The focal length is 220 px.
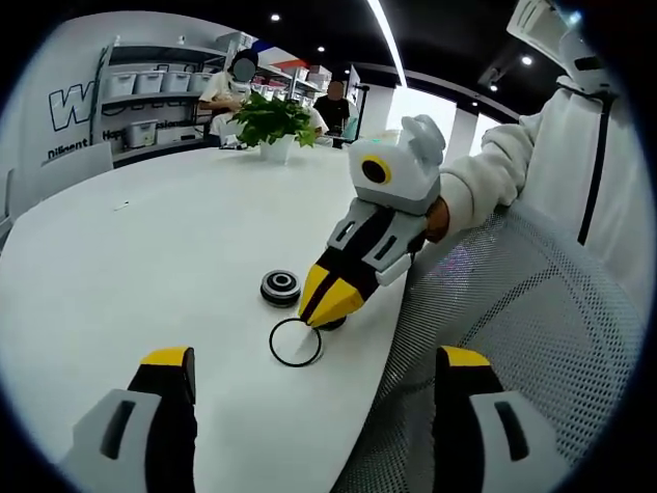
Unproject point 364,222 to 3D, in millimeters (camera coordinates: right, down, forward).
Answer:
(34, -23, 204)

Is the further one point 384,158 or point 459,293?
point 459,293

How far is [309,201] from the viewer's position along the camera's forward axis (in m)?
0.503

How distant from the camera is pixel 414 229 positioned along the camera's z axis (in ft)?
0.572

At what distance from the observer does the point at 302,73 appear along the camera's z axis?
3.020 meters

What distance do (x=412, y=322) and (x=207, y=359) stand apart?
0.827 ft

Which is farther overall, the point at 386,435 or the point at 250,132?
the point at 250,132

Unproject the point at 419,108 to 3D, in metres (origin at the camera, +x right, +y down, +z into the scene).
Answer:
(2.188, -3.297, 4.154)

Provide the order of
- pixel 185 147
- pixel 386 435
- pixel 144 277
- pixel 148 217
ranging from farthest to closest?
1. pixel 185 147
2. pixel 148 217
3. pixel 144 277
4. pixel 386 435

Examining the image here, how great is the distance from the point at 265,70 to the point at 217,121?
2.133 meters

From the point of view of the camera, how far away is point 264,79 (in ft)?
8.951

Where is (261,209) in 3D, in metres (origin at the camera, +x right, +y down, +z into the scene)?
(-0.136, -0.076, 0.425)

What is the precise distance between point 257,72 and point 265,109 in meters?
2.789

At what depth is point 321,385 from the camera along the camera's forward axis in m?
0.155

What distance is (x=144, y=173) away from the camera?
21.95 inches

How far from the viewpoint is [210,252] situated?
0.274 metres

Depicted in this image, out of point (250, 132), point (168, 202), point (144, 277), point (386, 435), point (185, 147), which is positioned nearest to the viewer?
point (386, 435)

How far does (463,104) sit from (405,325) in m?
5.712

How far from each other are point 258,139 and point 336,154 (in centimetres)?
74.9

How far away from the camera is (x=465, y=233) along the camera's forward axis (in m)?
0.288

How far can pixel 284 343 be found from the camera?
18.5 cm

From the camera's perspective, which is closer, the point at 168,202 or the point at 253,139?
the point at 168,202

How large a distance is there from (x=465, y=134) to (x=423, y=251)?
535.2 cm
